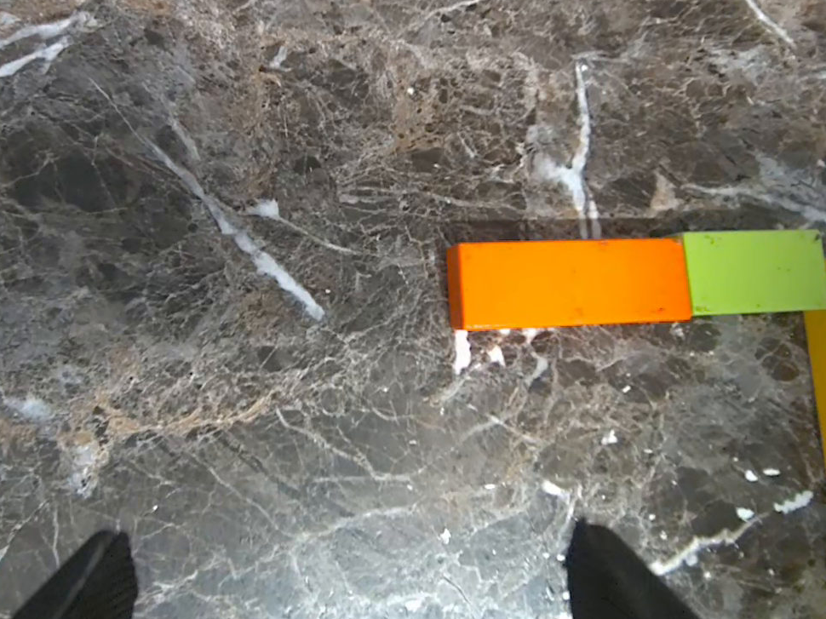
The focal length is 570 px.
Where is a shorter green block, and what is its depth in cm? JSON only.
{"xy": [756, 272], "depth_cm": 21.9}
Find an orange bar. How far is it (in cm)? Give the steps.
Pixel: (557, 283)
Endpoints: (448, 287), (687, 280)
Size in pixels = √((687 − 448)² + (287 − 280)²) = 239 px
True size ≈ 9.2 cm
Distance = focal length × true size ÷ size in pixels = 570 × 9.2 ÷ 239 = 21.9 cm
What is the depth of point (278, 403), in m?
0.200
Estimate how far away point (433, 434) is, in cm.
20.6
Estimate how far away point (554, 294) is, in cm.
20.6
